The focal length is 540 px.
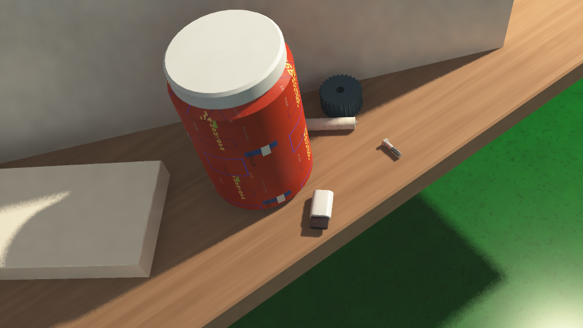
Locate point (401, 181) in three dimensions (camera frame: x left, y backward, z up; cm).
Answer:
(-8.8, -43.3, -1.4)

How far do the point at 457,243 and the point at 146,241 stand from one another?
3.522 feet

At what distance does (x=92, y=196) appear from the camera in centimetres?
44.0

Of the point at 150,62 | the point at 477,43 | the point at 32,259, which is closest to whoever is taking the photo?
the point at 32,259

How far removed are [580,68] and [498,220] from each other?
3.096 feet

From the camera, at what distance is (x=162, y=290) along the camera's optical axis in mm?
409

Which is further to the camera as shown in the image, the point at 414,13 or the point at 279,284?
the point at 414,13

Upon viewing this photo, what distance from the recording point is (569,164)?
1.420 m

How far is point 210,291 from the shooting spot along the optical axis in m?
0.403

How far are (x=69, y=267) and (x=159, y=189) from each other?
9.1 centimetres

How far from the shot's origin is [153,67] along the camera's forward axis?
0.448 m

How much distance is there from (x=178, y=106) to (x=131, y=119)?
0.158 meters

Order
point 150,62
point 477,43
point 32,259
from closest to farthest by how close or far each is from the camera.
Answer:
point 32,259 → point 150,62 → point 477,43

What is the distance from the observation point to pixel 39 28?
0.399 metres

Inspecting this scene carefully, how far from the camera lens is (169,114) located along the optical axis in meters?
0.496

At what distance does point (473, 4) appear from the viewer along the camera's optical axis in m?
0.453

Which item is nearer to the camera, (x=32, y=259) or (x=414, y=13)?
(x=32, y=259)

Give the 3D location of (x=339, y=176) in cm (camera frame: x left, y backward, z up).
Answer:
(-4.0, -44.5, -1.0)

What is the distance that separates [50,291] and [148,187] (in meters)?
0.111

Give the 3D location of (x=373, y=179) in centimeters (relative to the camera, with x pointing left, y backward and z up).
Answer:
(-6.7, -43.8, -1.3)

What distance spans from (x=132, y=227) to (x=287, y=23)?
8.00 inches

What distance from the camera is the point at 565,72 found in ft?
1.551
